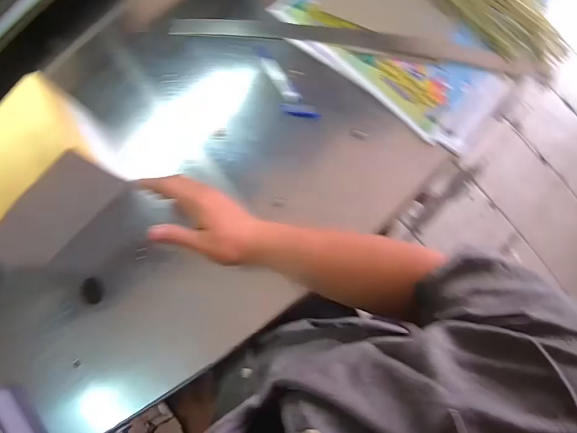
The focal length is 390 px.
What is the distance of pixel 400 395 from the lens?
0.212m

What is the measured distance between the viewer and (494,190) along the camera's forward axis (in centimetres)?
115.1

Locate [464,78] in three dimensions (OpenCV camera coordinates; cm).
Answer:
(25.5, -18.5, 48.5)

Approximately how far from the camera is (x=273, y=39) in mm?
546

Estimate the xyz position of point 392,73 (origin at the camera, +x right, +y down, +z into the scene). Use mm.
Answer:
(151, -197, 509)

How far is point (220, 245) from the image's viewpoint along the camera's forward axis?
40.7 cm

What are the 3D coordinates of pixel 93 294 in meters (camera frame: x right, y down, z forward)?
(-0.275, 0.120, 0.500)

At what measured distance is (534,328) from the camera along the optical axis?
197 millimetres

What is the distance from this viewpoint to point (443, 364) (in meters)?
0.217

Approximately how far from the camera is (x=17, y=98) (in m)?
0.405

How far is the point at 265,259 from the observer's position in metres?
0.408

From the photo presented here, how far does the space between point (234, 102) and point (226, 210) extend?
537mm

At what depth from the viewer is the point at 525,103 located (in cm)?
117.7
